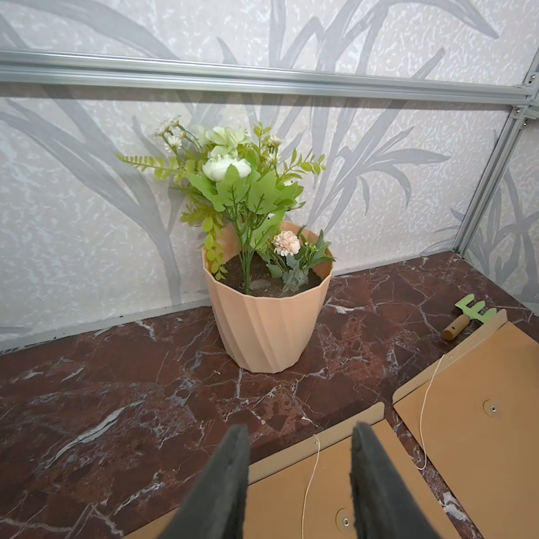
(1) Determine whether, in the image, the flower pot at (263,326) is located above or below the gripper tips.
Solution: above
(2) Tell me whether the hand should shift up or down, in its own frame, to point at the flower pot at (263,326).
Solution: down
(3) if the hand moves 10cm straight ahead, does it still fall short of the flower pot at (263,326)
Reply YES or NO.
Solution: YES
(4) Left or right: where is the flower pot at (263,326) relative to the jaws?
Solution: left
